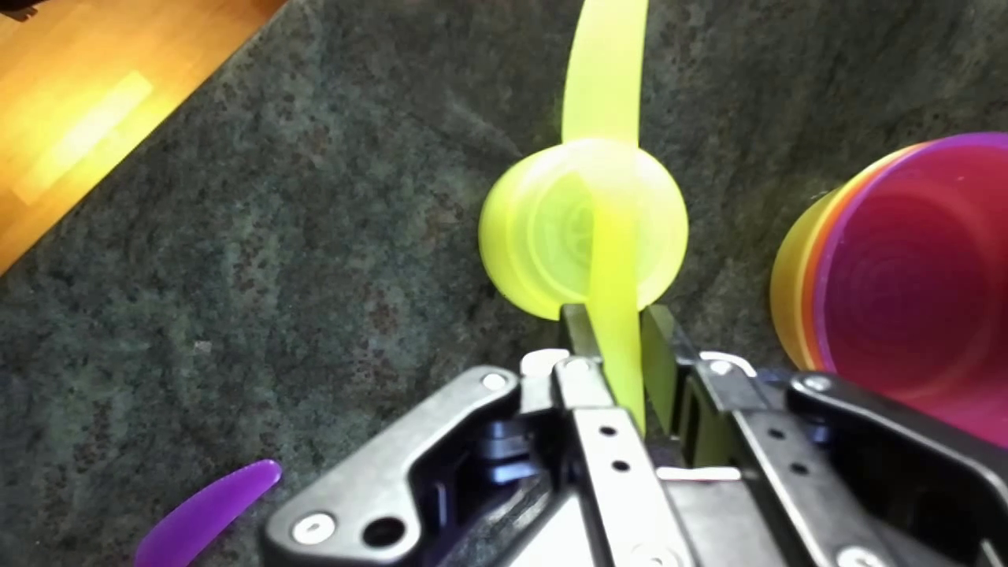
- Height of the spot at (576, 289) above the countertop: 0.083m
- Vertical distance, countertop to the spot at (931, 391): 0.022m
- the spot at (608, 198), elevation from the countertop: 0.090m
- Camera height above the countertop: 0.258m
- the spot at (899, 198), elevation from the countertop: 0.016m
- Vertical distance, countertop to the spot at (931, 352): 0.016m
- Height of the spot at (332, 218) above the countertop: 0.000m
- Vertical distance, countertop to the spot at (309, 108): 0.000m
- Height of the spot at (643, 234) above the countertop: 0.085m
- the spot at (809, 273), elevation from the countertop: 0.052m
